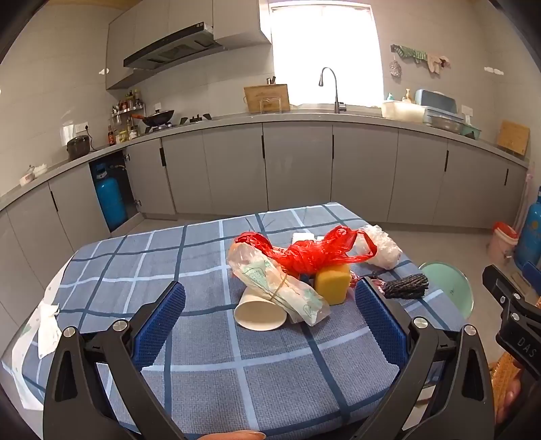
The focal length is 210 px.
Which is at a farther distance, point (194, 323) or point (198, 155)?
point (198, 155)

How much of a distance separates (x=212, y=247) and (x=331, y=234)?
0.966 feet

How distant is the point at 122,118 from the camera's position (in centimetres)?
170.3

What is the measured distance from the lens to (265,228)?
21.35 inches

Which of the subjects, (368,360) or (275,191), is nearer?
(368,360)

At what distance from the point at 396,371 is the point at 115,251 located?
0.680 metres

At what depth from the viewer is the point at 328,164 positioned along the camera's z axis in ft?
4.032

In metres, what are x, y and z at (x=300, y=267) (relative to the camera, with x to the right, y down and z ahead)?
(0.047, 0.066, 0.296)

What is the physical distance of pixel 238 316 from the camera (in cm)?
27.8

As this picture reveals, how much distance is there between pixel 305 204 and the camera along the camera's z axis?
139.6cm

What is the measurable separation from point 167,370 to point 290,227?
42.9 cm

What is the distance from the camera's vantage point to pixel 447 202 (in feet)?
3.634

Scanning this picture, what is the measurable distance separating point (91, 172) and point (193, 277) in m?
1.740

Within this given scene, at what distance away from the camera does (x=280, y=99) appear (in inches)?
57.55

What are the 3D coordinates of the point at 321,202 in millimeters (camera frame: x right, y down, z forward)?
(356, -128, 1364)

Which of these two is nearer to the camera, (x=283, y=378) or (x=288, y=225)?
(x=283, y=378)

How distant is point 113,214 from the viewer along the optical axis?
1525 millimetres

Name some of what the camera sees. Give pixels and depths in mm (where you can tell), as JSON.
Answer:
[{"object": "crumpled clear bag", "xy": [382, 250]}, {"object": "red plastic bag", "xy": [314, 250], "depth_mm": 289}, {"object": "tipped white paper cup", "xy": [257, 315], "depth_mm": 274}, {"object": "white tissue", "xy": [47, 325]}, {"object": "blue checked tablecloth", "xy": [210, 366], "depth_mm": 227}, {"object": "yellow sponge", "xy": [333, 283], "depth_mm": 293}]
